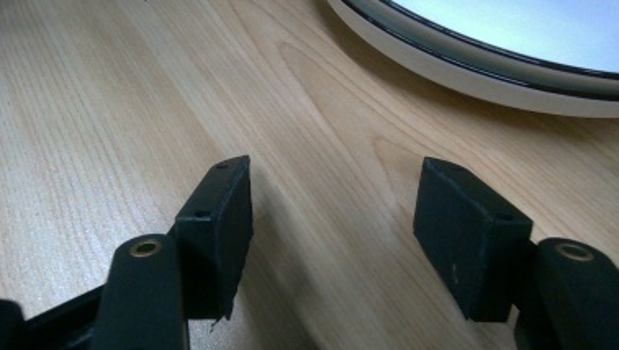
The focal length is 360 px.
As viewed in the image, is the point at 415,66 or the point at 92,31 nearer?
the point at 415,66

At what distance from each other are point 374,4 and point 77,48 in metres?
0.124

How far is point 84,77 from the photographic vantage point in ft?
0.448

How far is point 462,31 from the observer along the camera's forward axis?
5.38 inches

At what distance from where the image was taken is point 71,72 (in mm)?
138

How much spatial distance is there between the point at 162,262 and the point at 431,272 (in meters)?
0.075

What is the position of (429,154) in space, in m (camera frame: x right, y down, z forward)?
(0.041, -0.007, 0.123)

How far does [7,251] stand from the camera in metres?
0.103

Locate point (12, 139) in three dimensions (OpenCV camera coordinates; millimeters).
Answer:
(-106, -13, 122)

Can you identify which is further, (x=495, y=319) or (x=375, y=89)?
(x=375, y=89)

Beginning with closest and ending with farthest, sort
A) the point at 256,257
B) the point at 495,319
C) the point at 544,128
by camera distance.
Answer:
the point at 495,319 < the point at 256,257 < the point at 544,128

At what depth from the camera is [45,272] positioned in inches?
3.93

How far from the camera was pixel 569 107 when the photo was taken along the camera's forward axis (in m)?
0.100

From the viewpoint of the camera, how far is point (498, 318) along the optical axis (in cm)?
7.4

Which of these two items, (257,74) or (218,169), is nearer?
(218,169)

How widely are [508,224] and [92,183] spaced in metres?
0.118

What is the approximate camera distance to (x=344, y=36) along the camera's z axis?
151mm

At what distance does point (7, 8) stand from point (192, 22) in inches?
3.42

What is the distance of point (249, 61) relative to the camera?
0.143 meters

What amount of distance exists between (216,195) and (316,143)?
0.057 m

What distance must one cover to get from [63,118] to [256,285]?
0.096 meters

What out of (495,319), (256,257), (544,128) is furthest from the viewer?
(544,128)

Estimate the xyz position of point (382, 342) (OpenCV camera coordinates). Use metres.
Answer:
(0.019, 0.044, 0.094)
